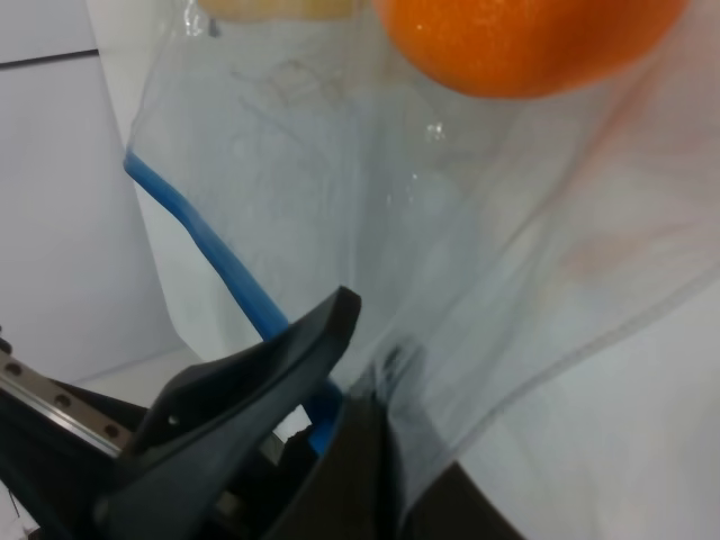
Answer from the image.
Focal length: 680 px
Depth-wise, the point at (423,191) or the point at (38,336): which comes first? Tell me briefly.
Answer:
The point at (423,191), I think.
Depth-wise, the point at (177,327) or the point at (541,134): which comes first? Tell me briefly.
Answer:
The point at (541,134), I think.
Depth-wise, the point at (437,498) or the point at (6,214): which comes first? Tell me briefly.
Answer:
The point at (437,498), I think.
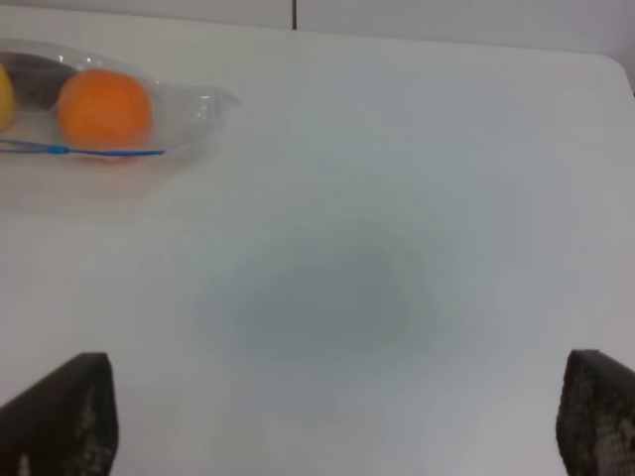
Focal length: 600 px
Depth-wise, the point at (496,33) or the point at (217,368): which comes first? Tell me briefly.
Answer:
The point at (217,368), I think.
Depth-wise, the point at (201,337) or the point at (164,460): which comes first? Tell me briefly.
Answer:
The point at (164,460), I think.
